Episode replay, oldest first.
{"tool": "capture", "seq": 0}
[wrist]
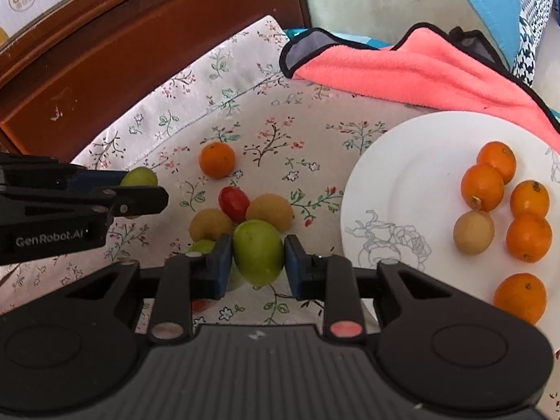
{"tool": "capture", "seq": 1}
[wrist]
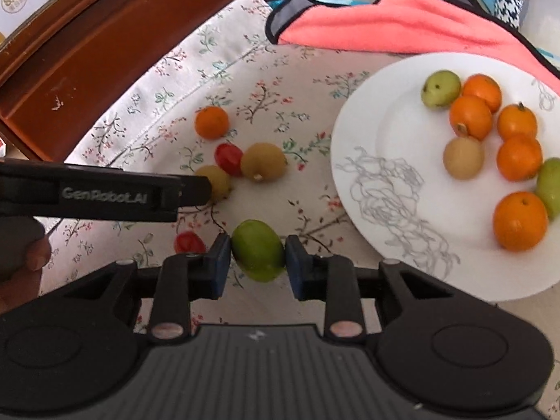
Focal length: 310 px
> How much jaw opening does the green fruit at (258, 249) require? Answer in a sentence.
The green fruit at (258, 249) measures 2.9 cm across.
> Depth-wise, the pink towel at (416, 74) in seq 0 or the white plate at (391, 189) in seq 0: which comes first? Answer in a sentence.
Of the white plate at (391, 189) in seq 0 and the pink towel at (416, 74) in seq 0, the one nearer the lens is the white plate.
